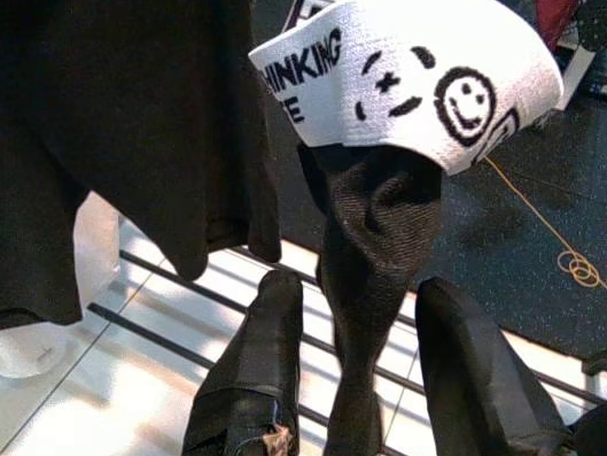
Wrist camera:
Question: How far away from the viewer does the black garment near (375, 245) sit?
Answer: 3.4 inches

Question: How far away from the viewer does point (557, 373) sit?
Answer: 33.0 inches

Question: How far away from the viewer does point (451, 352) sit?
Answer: 3.1 inches

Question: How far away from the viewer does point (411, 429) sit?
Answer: 30.8 inches

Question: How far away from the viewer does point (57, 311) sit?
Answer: 19.9 inches

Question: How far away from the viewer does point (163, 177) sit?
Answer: 17.1 inches

